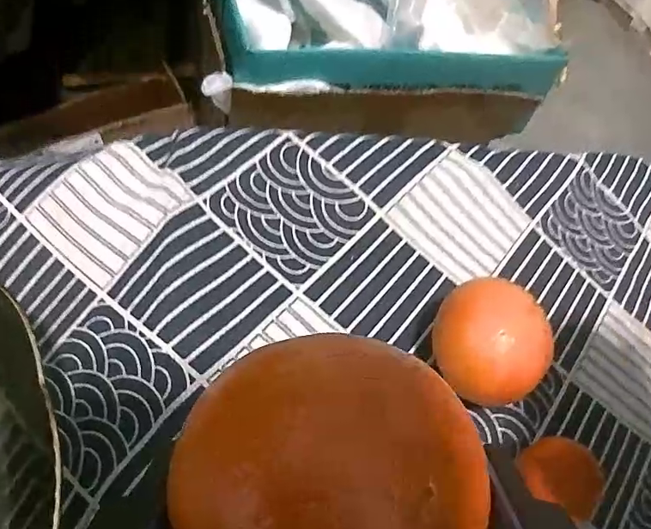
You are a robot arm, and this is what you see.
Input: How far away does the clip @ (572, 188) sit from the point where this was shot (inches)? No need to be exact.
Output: can't see any clip
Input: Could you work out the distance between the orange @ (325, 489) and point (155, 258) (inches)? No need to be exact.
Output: 8in
